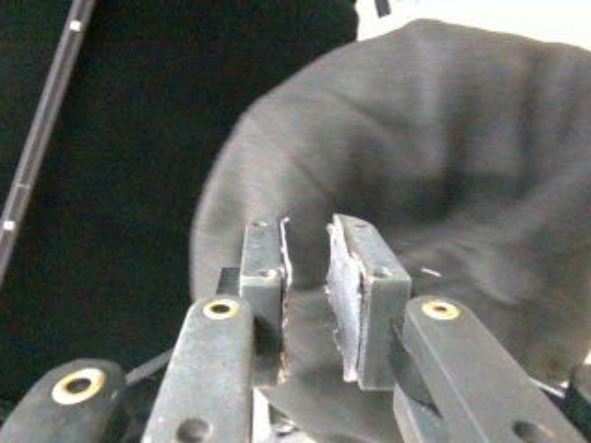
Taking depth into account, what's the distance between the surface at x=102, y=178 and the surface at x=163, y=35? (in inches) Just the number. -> 16.0
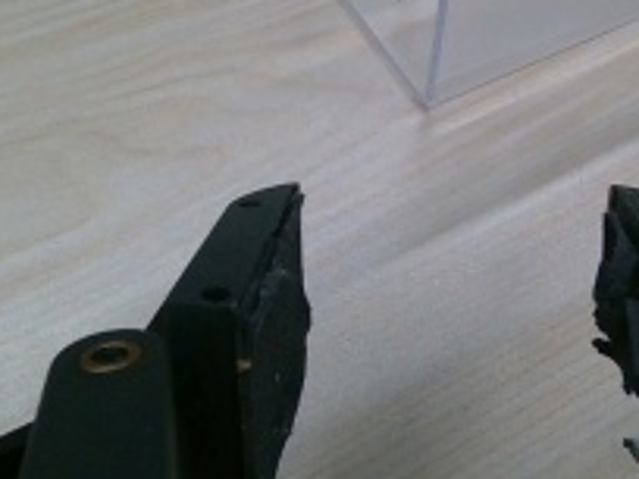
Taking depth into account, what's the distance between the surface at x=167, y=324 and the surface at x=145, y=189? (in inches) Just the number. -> 3.8
